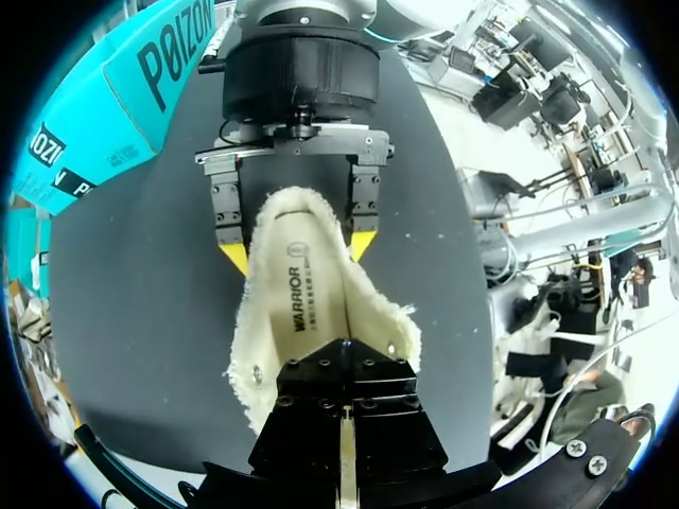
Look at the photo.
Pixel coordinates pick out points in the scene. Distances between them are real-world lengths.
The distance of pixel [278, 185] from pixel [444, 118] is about 1757 millimeters.
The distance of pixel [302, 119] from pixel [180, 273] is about 173 millimeters.
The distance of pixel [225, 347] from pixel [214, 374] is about 32 millimeters.
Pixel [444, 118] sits 1359 millimeters from the camera.
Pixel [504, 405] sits 1144 millimeters from the camera.
